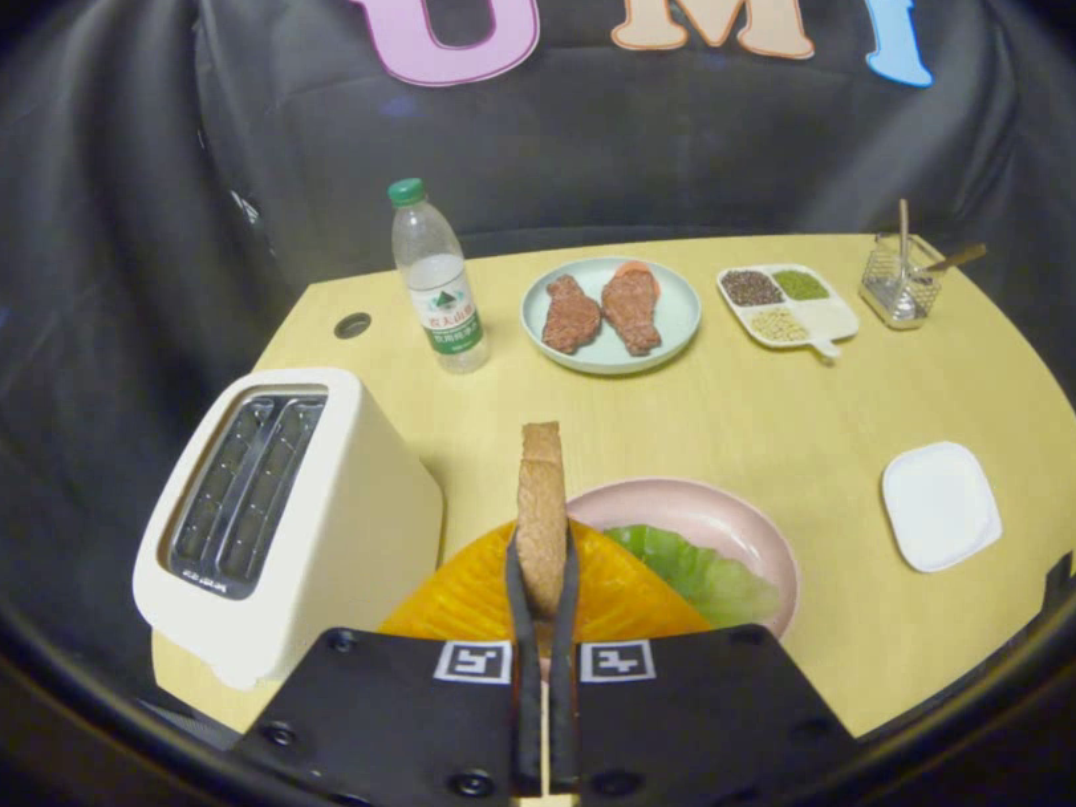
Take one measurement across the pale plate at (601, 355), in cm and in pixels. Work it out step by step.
Real span ~ 21.5 cm
Edge pixels: (522, 315), (699, 315)
Apparent span = 699 - 522 = 177 px
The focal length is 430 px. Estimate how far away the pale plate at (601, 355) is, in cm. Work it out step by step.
Depth = focal length * real span / apparent span = 430 * 21.5 / 177 = 52.2 cm
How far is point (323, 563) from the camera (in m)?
0.166
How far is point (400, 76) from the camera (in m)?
0.544
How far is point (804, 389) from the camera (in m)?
0.402
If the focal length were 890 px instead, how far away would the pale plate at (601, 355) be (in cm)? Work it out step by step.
Depth = focal length * real span / apparent span = 890 * 21.5 / 177 = 108.1 cm
